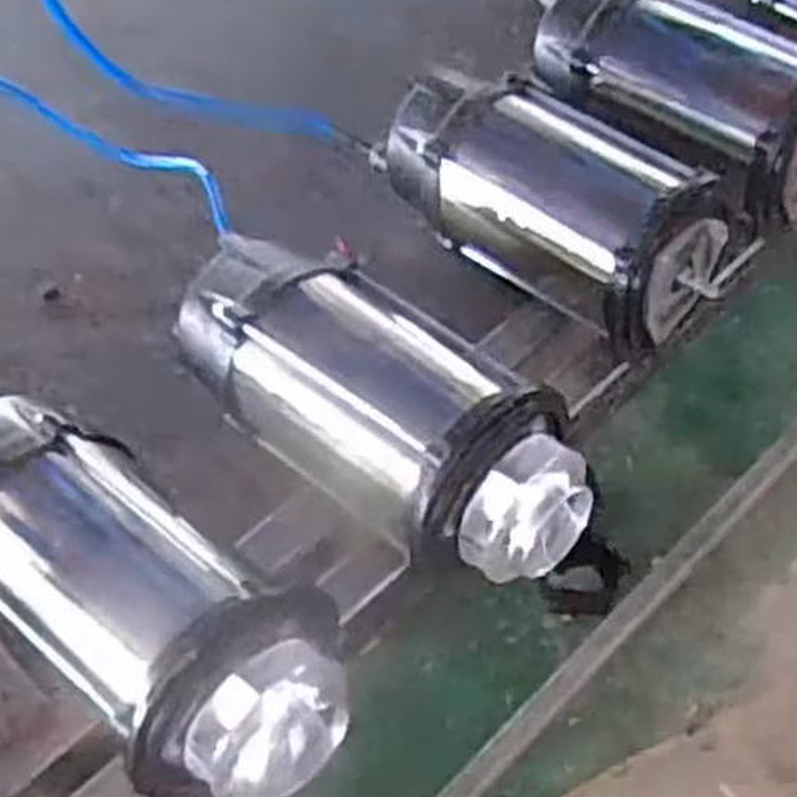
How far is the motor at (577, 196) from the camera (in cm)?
85.3
